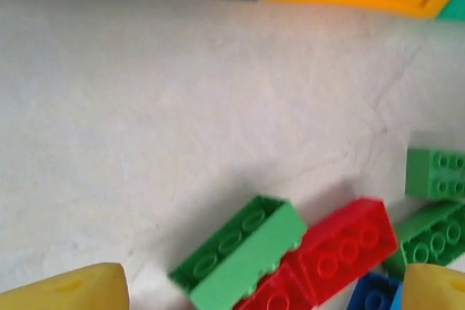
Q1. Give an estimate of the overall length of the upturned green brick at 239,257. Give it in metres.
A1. 0.064

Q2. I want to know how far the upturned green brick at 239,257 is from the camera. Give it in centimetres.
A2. 20.0

